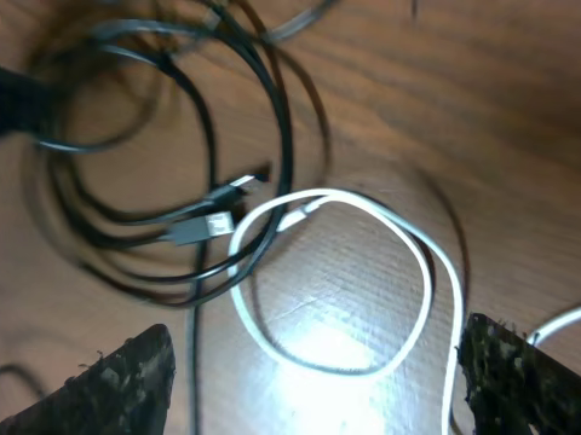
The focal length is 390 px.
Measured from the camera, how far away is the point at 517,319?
0.157 m

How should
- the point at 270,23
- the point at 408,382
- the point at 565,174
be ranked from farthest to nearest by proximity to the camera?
1. the point at 270,23
2. the point at 408,382
3. the point at 565,174

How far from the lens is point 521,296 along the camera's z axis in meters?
0.157

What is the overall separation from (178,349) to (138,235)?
71 millimetres

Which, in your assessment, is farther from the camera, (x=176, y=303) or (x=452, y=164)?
(x=176, y=303)

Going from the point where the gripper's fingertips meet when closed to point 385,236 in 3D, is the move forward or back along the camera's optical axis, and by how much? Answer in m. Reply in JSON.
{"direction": "forward", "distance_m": 0.083}

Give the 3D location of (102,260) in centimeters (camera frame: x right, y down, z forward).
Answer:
(-11.7, 2.7, 24.9)

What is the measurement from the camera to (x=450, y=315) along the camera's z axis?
16.8 centimetres

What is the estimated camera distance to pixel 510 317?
0.158m

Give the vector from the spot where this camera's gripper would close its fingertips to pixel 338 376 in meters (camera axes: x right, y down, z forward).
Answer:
(0.019, 0.043, 0.095)

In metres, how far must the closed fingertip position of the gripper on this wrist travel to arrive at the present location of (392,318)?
0.094

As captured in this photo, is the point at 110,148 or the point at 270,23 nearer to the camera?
the point at 270,23

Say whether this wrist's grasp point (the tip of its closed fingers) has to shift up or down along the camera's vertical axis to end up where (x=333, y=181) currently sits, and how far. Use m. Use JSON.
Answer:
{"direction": "up", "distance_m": 0.051}

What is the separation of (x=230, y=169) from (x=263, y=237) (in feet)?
0.136

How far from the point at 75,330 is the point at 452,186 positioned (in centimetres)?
24.7

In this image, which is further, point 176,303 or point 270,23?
point 176,303

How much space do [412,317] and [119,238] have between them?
17.6 cm

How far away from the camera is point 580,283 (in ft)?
0.486

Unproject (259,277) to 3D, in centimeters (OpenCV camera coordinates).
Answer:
(-1.6, 3.1, 20.5)

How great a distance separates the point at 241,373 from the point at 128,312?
0.082 m

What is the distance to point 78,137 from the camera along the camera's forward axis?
0.833ft

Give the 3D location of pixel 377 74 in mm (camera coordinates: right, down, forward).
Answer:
(40, -65, 177)

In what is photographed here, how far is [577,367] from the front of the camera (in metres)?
0.149

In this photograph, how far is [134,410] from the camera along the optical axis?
8.3 cm

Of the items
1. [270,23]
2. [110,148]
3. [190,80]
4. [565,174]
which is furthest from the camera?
[110,148]

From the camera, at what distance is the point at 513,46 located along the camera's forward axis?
0.154m

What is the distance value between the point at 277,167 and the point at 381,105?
0.058 m
